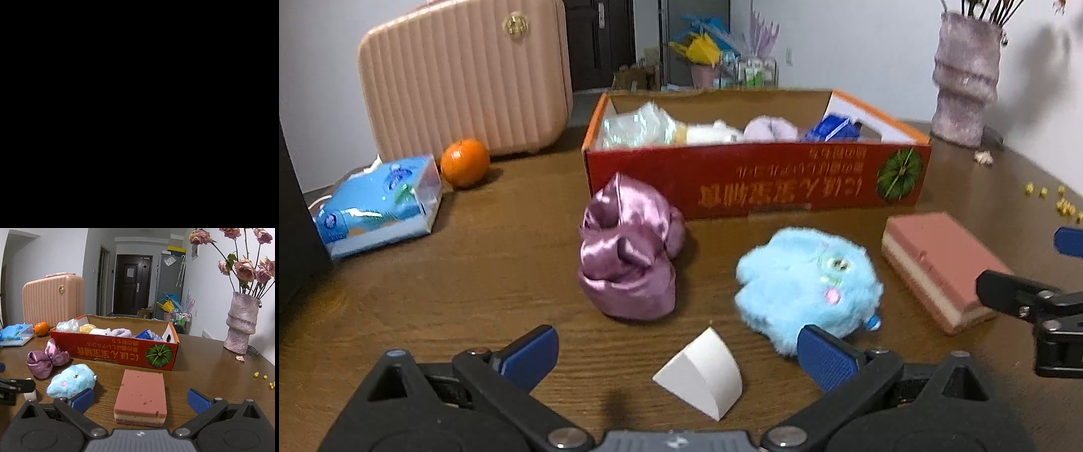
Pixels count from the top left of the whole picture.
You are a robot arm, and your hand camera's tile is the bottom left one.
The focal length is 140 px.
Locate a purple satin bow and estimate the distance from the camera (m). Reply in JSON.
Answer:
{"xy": [46, 359], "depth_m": 0.259}

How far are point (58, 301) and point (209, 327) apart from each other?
4.253 feet

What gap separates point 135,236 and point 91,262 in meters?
2.01

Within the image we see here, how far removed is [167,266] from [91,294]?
70.00 inches

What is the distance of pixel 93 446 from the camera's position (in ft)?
0.14

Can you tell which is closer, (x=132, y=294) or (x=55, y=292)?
(x=55, y=292)

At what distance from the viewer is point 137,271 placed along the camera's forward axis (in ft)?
14.36

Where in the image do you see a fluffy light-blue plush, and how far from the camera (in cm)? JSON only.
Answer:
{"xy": [72, 380], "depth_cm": 20.2}

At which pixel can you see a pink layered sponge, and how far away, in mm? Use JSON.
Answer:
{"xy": [141, 395], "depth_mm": 196}

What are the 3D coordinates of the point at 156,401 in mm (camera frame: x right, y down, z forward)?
(27, 84, 185)

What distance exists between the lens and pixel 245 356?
45.1 centimetres

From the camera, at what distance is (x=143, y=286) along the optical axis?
453.6 cm

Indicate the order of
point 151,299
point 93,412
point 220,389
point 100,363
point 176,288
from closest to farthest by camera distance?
point 93,412 < point 220,389 < point 100,363 < point 176,288 < point 151,299

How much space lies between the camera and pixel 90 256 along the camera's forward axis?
256.9cm

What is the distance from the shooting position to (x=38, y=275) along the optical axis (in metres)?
2.47

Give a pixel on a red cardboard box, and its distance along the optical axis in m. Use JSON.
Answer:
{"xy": [121, 351], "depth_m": 0.322}

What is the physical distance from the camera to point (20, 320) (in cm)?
285.9

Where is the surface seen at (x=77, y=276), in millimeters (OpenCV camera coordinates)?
(-254, -277, 539)

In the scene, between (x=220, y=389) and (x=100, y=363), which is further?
(x=100, y=363)

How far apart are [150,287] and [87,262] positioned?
243.9 cm

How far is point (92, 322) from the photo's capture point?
545 mm
